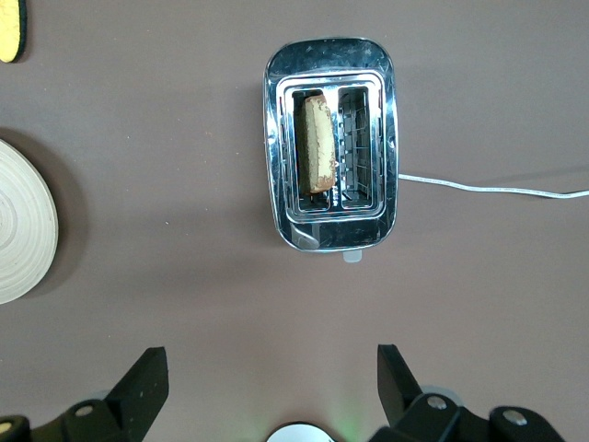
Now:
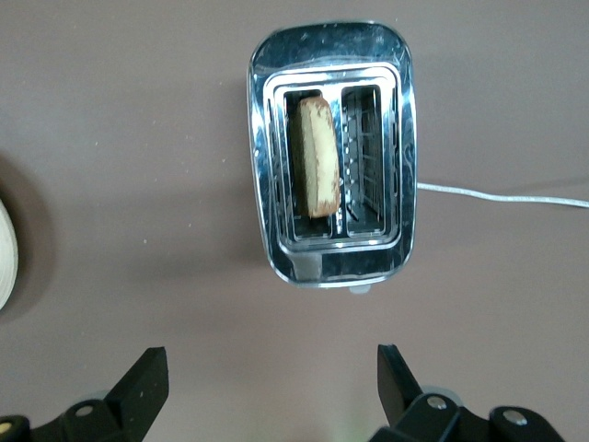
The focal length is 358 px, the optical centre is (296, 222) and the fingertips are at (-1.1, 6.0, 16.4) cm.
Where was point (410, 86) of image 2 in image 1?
[392, 88]
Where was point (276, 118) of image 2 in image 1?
[286, 112]
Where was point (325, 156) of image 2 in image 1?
[324, 140]
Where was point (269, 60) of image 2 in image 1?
[281, 67]
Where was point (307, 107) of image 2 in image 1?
[311, 102]
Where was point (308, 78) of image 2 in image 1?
[312, 81]
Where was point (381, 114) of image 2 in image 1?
[369, 110]
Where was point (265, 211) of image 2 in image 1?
[275, 187]
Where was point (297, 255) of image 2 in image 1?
[301, 223]
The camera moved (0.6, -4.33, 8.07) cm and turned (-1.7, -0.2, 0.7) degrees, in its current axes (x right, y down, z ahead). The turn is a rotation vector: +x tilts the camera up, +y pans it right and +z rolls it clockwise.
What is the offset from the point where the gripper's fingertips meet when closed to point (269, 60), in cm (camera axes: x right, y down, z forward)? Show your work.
Match in image 1: (281, 67)
Lens distortion: small
Corrected for the turn = (281, 67) rotated by (1.7, 0.2, -0.7) degrees = (280, 54)
Disparity in x = 280 - 269 = 11 px
Pixels from centre = 280 - 296 = -16 px
Depth = (focal length * move right - pixels from centre * move ahead) / disparity = (358 * 0.6 - (-16) * 8.07) / 11 = (214.8 - (-129.12)) / 11 = 343.92 / 11 = 31.3 cm
Right of the camera = (x - centre x) * depth / focal length = (269 - 296) * 31.3 / 358 = -2.4 cm
Down from the camera = (y - centre y) * depth / focal length = (60 - 222) * 31.3 / 358 = -14.2 cm
Offset = (right, down, depth) - fingertips = (-2.4, -14.2, 31.3) - (-1.1, 6.0, 16.4) = (-1.3, -20.2, 14.9) cm
Would closing now pinch that exact spot? no
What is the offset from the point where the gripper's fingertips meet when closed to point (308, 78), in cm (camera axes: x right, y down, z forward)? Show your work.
Match in image 1: (312, 81)
Lens distortion: small
Corrected for the turn = (312, 81) rotated by (1.7, 0.2, -0.7) degrees = (312, 68)
Disparity in y = 68 - 78 = -10 px
Pixels from centre = 68 - 222 = -154 px
Depth = (focal length * move down - pixels from centre * move ahead) / disparity = (358 * (-4.33) - (-154) * 8.07) / (-10) = (-1550.14 - (-1242.78)) / (-10) = -307.36 / (-10) = 30.7 cm
Right of the camera = (x - centre x) * depth / focal length = (308 - 296) * 30.7 / 358 = 1.0 cm
Down from the camera = (y - centre y) * depth / focal length = (78 - 222) * 30.7 / 358 = -12.3 cm
Offset = (right, down, depth) - fingertips = (1.0, -12.3, 30.7) - (-1.1, 6.0, 16.4) = (2.1, -18.3, 14.3) cm
Would closing now pinch that exact spot? no
